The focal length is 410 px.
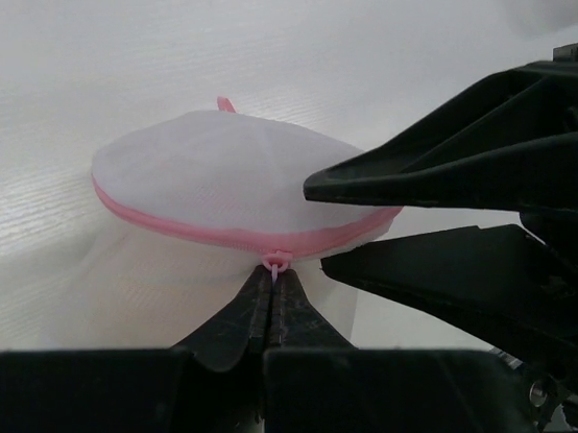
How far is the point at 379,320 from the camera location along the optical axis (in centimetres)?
37.4

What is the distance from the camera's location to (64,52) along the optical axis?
273 mm

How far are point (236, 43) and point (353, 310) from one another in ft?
0.801

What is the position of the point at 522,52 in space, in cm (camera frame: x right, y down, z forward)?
(26.7, -18.7, 46.7)

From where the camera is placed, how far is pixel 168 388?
3.4 centimetres

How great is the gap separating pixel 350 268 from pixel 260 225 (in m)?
0.034

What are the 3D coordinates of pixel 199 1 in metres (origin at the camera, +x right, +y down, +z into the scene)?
(-0.067, -0.162, 0.312)

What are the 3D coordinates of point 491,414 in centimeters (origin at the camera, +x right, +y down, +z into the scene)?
(1.5, 1.5, 3.0)

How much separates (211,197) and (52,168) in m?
0.169

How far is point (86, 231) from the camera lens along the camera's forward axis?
27.5cm

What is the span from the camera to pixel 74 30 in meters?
0.276

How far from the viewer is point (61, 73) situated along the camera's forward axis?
272mm

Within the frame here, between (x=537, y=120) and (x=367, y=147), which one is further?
(x=367, y=147)

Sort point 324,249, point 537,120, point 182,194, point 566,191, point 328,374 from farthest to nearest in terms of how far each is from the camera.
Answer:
point 182,194 → point 324,249 → point 537,120 → point 566,191 → point 328,374

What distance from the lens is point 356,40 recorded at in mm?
371

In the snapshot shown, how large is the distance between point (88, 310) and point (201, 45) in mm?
209

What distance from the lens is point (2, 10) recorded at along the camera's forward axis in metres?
0.259

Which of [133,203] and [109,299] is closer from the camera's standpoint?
[133,203]

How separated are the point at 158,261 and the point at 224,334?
0.218m

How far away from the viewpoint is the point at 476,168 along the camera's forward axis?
98 millimetres

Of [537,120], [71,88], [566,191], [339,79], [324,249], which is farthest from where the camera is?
[339,79]

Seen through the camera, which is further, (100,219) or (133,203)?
(100,219)

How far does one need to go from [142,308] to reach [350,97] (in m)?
0.246
